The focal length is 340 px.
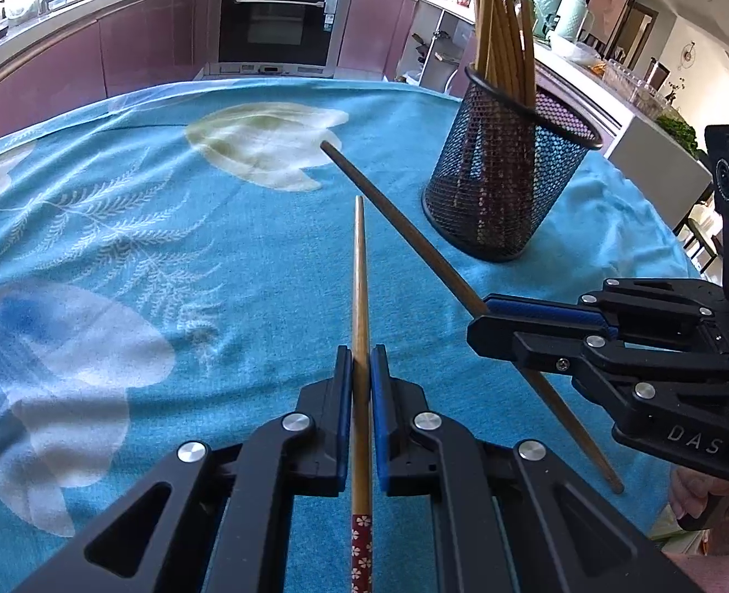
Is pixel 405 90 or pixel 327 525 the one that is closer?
pixel 327 525

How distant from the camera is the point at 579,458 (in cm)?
13.6

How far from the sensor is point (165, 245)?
0.15 meters

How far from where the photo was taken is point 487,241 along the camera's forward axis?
7.64 inches

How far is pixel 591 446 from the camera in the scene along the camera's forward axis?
12.9 cm

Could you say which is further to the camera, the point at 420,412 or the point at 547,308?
the point at 547,308

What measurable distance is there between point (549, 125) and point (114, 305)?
0.724 feet

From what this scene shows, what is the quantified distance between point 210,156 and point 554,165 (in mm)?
214

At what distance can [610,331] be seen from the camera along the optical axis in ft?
0.34

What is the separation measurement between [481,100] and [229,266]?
153 millimetres

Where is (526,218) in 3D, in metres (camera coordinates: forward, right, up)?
(0.181, 0.096, 0.044)

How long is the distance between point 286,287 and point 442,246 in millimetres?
98

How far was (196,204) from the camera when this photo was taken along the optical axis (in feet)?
0.58

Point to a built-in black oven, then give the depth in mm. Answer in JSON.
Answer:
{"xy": [281, 22], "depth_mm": 1578}

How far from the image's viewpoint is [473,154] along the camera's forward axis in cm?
16.8

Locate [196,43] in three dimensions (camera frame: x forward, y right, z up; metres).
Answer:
(1.442, -1.031, 1.520)

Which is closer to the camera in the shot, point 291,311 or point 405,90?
point 291,311

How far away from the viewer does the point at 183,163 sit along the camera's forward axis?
0.19m

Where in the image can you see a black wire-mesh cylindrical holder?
[506, 185]
